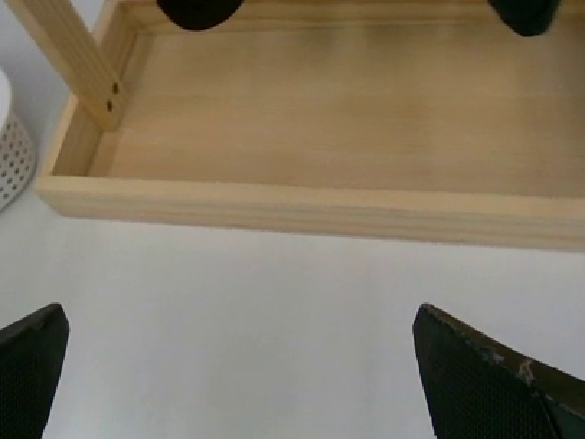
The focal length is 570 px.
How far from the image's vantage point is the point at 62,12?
1.478 ft

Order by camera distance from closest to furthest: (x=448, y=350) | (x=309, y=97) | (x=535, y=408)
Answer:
(x=535, y=408)
(x=448, y=350)
(x=309, y=97)

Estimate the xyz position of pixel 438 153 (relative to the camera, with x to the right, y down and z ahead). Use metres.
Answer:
(0.119, -0.054, 0.474)

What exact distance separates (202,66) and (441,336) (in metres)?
0.48

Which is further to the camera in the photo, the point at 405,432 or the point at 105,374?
the point at 105,374

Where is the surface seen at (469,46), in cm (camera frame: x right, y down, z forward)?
(15.6, -15.4, 51.8)

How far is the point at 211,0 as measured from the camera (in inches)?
16.24

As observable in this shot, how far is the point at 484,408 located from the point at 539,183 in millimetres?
377

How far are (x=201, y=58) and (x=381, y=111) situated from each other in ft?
0.64

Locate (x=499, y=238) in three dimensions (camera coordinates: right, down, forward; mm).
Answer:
(150, 14, 421)

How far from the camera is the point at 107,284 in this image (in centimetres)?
47.3

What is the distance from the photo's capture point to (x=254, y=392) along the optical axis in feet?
1.34

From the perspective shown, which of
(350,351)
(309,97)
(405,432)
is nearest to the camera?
(405,432)

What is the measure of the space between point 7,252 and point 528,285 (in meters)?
0.44

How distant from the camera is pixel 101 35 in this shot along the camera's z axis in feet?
1.78

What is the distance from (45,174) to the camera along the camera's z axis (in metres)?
0.47

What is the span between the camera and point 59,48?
45.0cm

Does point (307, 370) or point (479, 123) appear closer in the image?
point (307, 370)

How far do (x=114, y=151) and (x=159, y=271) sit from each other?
0.14 metres

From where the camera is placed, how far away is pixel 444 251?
0.44 m

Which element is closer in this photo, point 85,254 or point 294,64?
point 85,254

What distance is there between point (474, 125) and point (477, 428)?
404mm

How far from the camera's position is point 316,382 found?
40.6 cm
